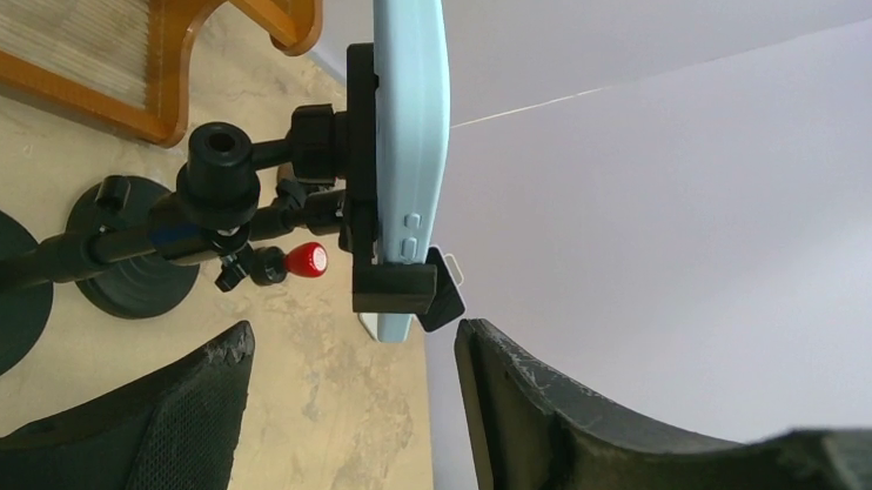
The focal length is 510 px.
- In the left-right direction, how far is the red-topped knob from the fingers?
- Left by 0.075 metres
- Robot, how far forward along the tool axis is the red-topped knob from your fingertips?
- 0.236 metres
